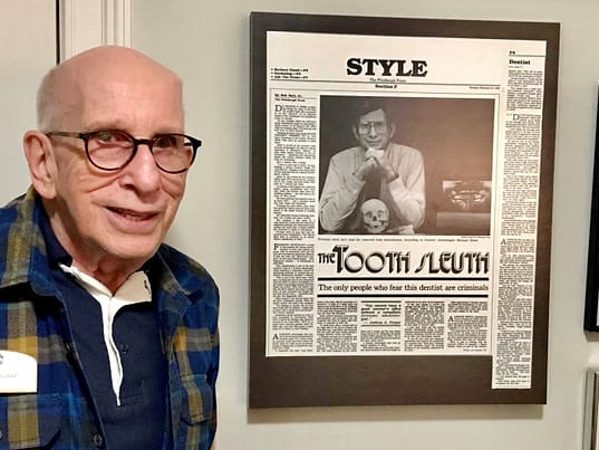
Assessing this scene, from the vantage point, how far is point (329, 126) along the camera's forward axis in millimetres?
1187

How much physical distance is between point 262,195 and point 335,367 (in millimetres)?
289

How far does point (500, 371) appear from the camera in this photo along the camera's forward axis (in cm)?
122

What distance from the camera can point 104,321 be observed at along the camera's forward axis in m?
0.94

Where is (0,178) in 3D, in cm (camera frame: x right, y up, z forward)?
(-43, 7, 115)

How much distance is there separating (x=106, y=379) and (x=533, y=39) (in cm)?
81

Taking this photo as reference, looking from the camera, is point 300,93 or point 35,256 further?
point 300,93

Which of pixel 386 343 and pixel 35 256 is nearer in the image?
pixel 35 256

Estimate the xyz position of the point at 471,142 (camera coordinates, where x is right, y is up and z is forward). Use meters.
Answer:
(0.27, 0.13, 1.21)

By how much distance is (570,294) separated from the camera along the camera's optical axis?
126 centimetres

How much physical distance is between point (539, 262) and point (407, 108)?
32 centimetres

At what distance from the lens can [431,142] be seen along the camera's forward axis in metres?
1.20

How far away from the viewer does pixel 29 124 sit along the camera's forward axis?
3.77 ft

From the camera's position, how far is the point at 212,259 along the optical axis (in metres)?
1.21

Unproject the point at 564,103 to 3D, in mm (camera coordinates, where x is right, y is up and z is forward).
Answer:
(427, 195, 1242)

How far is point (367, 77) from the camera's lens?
119cm

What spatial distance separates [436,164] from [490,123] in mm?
106

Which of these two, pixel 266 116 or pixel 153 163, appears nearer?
pixel 153 163

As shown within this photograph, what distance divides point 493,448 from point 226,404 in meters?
0.44

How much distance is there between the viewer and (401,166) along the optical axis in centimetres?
120

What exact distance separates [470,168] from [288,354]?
406 millimetres
